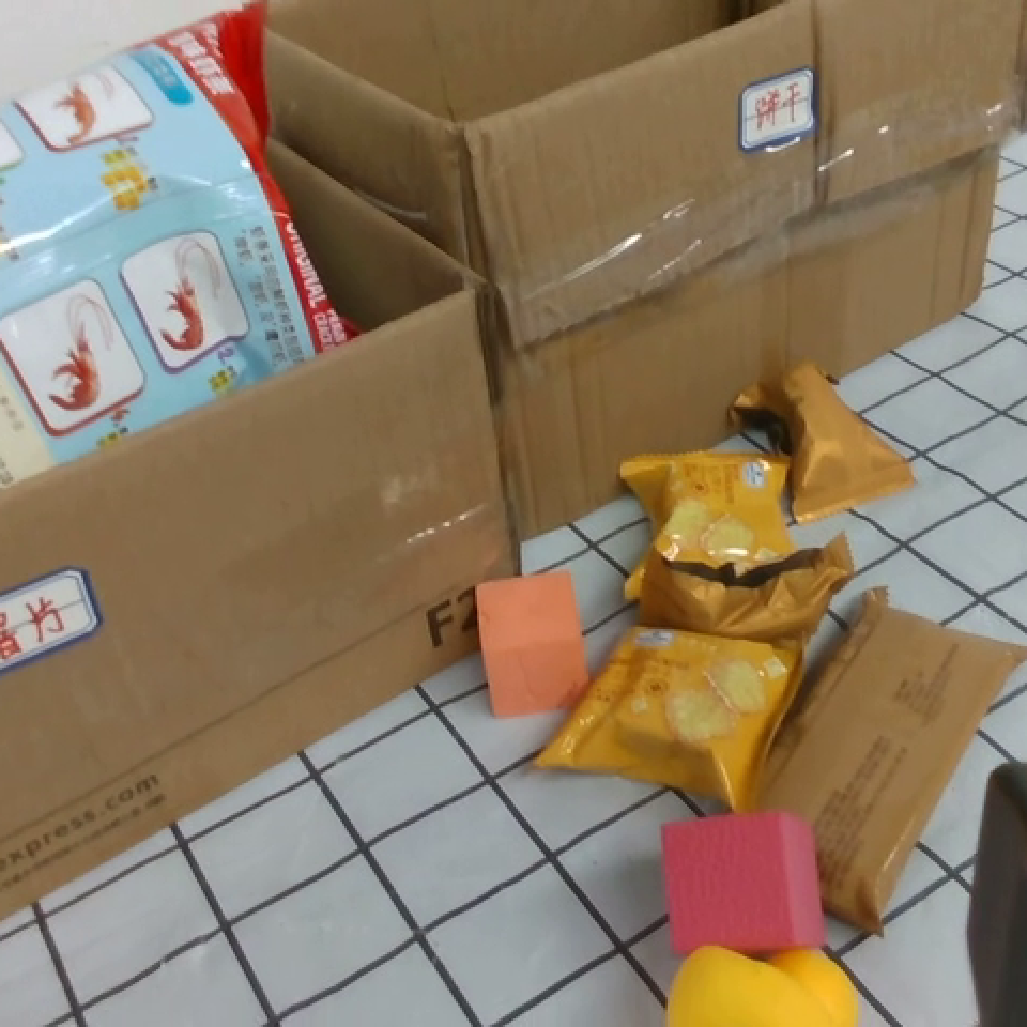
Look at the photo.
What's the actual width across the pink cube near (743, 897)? 4.3cm
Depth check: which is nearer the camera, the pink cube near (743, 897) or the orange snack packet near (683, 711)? The pink cube
